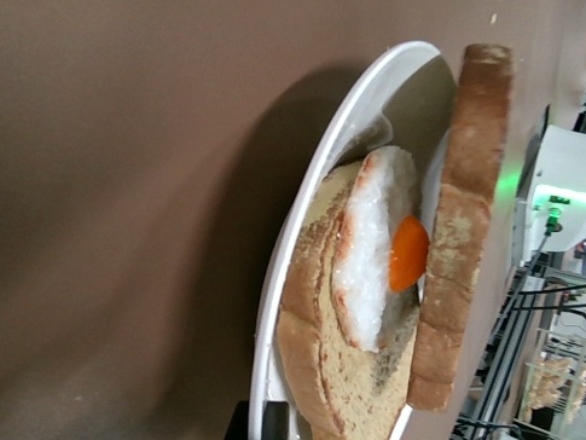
the egg slice camera depth (mm): 180
can position in the image: no can visible
more distant: pixel column 429, row 125 or pixel column 497, row 142: pixel column 429, row 125
